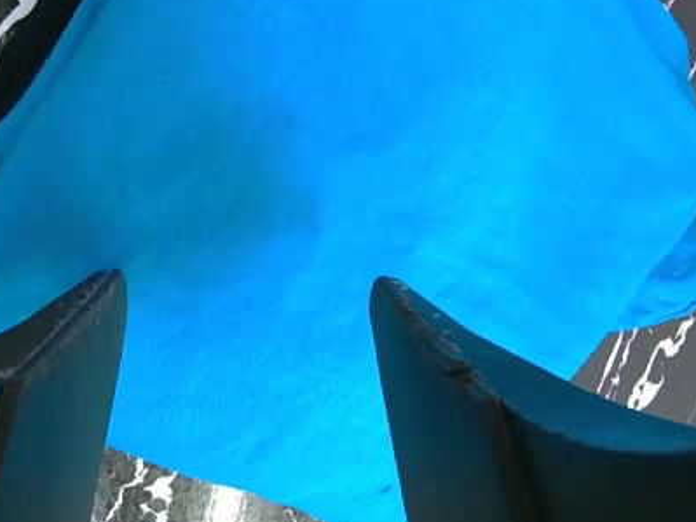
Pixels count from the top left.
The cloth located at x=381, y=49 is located 66 millimeters from the end effector's fingertips.
